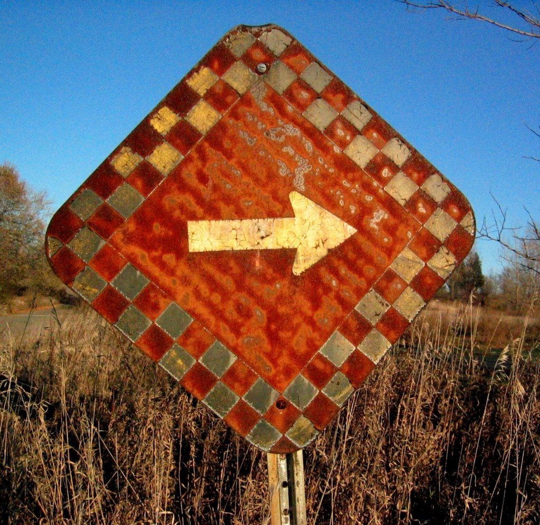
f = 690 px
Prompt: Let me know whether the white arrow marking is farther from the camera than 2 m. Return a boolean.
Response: false

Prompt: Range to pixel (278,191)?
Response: About 1.58 m.

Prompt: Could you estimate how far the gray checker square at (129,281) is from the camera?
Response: Somewhere near 1.55 m.

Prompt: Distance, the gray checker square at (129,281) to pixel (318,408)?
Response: About 0.51 m, straight-line.

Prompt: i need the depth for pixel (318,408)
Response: 1.56 m from the camera.

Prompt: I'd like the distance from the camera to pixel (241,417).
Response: It's roughly 1.54 m from the lens.

